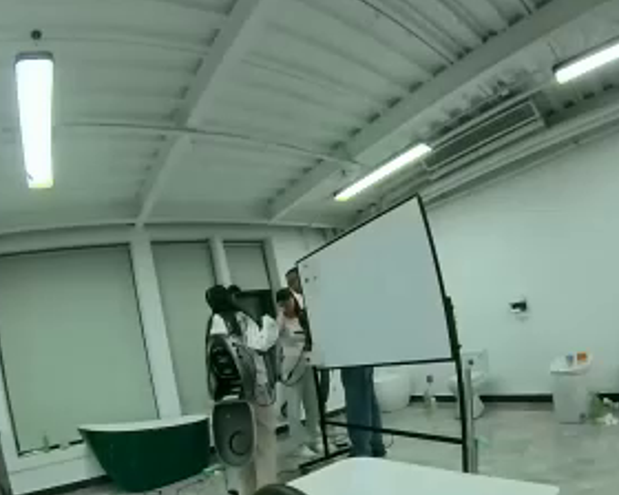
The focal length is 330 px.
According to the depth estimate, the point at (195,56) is 331cm from the camera.
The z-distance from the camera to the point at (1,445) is 250cm.
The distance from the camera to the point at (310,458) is 347cm.
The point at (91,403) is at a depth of 367cm.
